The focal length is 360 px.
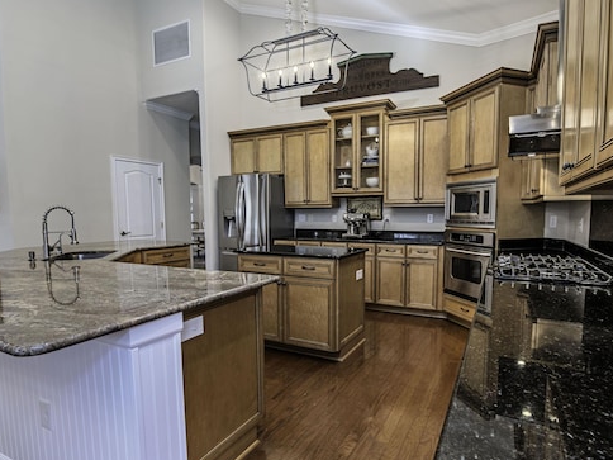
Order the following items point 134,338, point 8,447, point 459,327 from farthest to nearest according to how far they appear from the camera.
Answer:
point 459,327 → point 8,447 → point 134,338

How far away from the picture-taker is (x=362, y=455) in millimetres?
1806

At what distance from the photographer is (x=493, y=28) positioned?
418 centimetres

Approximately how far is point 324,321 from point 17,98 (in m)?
4.52

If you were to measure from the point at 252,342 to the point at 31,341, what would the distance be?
3.56 feet

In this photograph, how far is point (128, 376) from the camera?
1.25 metres

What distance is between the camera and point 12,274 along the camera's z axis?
1997 millimetres

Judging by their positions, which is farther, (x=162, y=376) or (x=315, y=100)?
(x=315, y=100)

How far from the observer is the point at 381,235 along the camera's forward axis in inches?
194

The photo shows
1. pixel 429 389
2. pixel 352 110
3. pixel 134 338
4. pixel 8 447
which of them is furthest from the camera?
pixel 352 110

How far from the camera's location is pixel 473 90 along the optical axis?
359cm

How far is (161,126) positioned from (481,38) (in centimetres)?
488

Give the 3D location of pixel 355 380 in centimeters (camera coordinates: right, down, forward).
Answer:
(37, 112, 263)

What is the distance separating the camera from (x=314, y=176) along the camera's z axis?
201 inches

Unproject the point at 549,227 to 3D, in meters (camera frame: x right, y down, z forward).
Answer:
(2.39, -0.02, 3.40)

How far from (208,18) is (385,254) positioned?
13.3 feet

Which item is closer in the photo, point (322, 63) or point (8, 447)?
point (8, 447)

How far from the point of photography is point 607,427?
527 millimetres

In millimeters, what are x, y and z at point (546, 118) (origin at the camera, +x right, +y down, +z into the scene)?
(1241, -574, 1793)

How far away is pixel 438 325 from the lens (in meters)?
3.89

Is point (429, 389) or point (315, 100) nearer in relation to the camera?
point (429, 389)

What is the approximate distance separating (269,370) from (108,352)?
1.76 meters

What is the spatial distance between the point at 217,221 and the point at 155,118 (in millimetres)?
2100
